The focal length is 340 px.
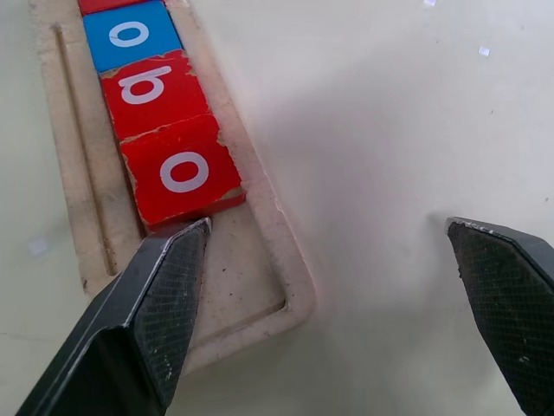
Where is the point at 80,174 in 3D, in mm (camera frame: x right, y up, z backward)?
(-61, 11, -107)

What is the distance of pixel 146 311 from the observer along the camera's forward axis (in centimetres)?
6.3

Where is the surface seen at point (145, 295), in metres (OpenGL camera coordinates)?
(-0.024, -0.016, -0.063)

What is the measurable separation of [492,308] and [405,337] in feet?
0.087

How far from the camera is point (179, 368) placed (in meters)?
0.074

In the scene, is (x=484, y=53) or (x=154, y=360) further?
(x=484, y=53)

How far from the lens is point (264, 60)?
13.1 cm

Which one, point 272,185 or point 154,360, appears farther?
point 272,185

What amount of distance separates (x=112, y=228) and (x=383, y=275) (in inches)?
3.29

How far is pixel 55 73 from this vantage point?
123 millimetres

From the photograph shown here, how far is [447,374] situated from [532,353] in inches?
1.27

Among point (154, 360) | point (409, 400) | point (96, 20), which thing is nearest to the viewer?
point (154, 360)

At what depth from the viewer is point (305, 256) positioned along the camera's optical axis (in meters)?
0.104

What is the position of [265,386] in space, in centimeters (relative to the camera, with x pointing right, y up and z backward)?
(-0.2, -4.8, -9.0)

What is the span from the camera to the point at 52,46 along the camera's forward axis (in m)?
0.127

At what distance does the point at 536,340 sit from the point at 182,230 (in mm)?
78

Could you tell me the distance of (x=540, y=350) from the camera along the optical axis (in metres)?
0.065

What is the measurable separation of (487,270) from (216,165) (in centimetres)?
7.8

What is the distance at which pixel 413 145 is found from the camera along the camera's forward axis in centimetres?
12.3

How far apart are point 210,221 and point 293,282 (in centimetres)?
3.1

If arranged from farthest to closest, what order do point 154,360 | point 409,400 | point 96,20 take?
point 96,20, point 409,400, point 154,360

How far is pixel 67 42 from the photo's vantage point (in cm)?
12.8
